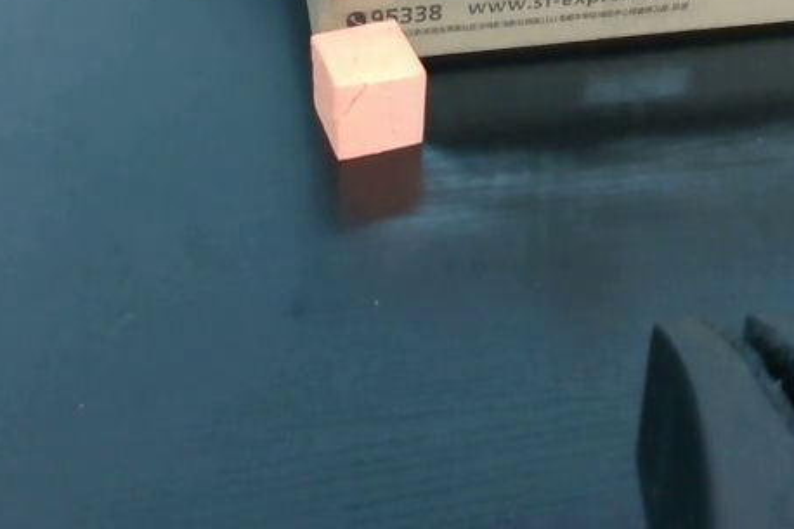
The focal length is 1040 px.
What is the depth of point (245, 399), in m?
0.323
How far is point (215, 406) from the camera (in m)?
0.322
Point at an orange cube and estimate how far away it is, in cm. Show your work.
Location: (368, 91)
Edge pixels: (357, 27), (382, 151)
Size in pixels = √((382 − 357)² + (151 − 27)²) = 126 px
Actual size ≈ 4.9 cm
Depth = focal length × actual size / size in pixels = 1040 × 4.9 / 126 = 40.4 cm
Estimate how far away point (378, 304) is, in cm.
34.9
